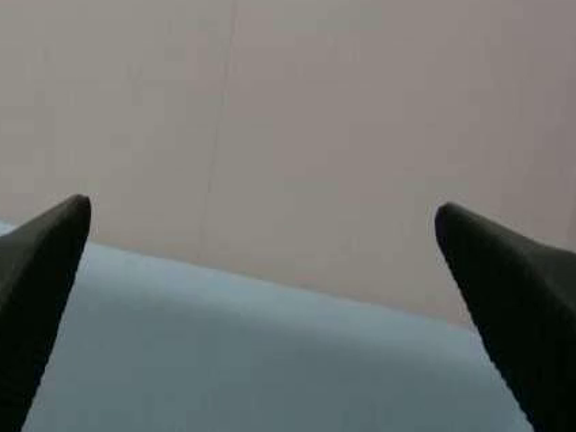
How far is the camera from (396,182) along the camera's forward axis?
869 mm

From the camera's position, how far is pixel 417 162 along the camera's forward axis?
0.874 m

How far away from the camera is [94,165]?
73.8 centimetres

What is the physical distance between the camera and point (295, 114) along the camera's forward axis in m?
0.819

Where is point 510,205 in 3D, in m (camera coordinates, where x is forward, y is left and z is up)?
(0.921, -0.426, 0.015)

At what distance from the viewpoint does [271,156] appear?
0.819 metres

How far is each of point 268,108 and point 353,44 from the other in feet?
0.588

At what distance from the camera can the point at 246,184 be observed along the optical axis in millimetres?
814

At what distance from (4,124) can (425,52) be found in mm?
762

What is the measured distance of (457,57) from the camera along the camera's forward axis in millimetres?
873

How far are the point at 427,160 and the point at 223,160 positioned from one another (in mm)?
387

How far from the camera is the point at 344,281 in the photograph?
0.872m

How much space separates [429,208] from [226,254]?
39.8 centimetres

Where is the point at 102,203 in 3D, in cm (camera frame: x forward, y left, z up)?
(74.9, 33.2, 1.7)

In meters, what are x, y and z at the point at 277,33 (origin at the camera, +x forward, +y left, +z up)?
(0.793, 0.021, 0.245)

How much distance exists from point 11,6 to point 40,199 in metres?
0.246

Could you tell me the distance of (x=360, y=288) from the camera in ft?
2.880

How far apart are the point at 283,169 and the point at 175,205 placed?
20.5 cm
